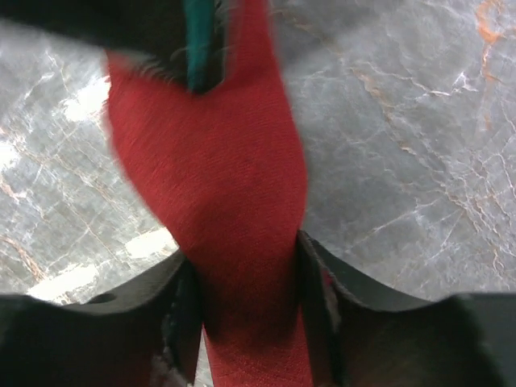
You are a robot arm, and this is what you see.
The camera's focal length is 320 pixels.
[INFO] the dark red napkin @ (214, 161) lateral offset from the gripper axis (inches; count right as positive): -0.5
